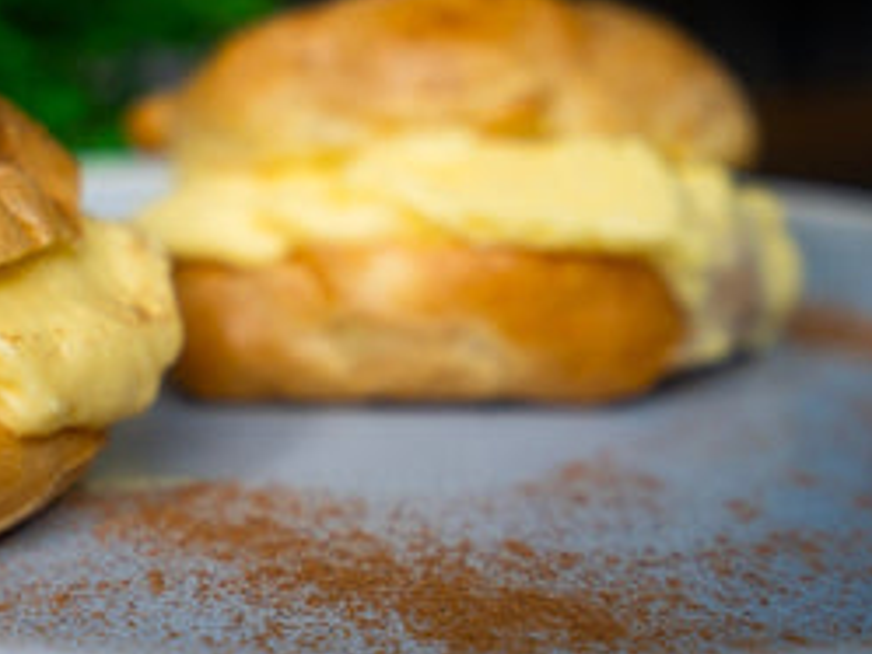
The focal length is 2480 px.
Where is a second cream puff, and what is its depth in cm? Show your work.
Pixel: (460, 201)
Edge pixels: (152, 208), (775, 208)
Span in pixels = 775 - 152 = 623 px
True span: about 7.8 cm
Distance = focal length * true span / span in pixels = 2480 * 7.8 / 623 = 31.0 cm
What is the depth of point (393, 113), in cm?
30.9
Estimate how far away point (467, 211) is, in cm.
30.1
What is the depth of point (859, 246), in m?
0.358
